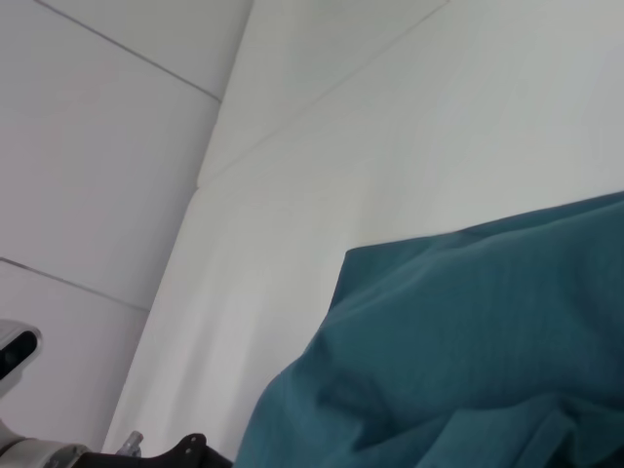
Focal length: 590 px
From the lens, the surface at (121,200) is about 958 mm away.
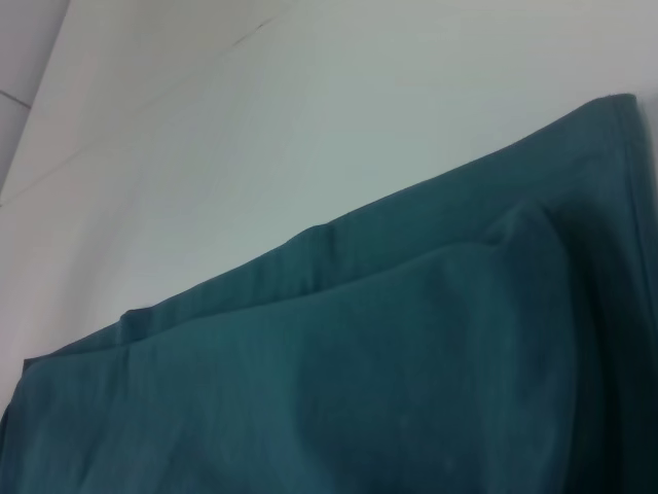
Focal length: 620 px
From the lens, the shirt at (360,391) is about 270 mm away.
